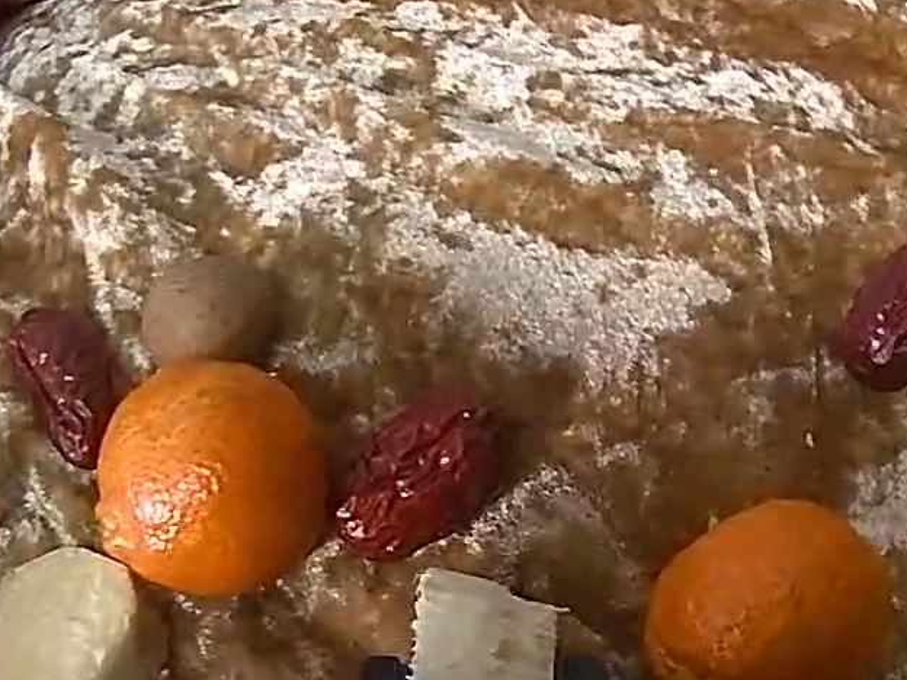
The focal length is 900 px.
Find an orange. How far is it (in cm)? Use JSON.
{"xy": [211, 477], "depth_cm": 12.1}
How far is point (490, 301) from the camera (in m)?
0.152
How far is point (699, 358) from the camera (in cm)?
14.5
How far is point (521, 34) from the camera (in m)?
0.177
